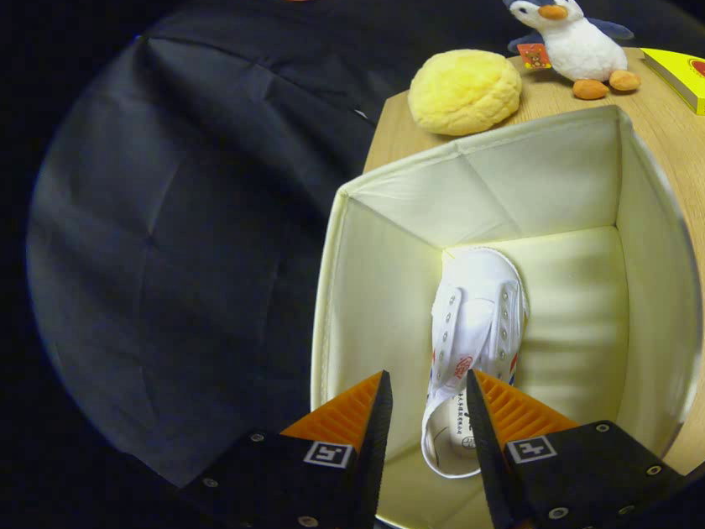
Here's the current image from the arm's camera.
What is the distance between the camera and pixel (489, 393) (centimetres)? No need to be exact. Close to 10 centimetres.
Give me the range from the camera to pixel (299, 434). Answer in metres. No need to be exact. 0.09 metres, roughly.
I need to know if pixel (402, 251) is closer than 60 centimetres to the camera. yep
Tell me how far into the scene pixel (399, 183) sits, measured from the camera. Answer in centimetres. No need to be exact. I'd say 18 centimetres.
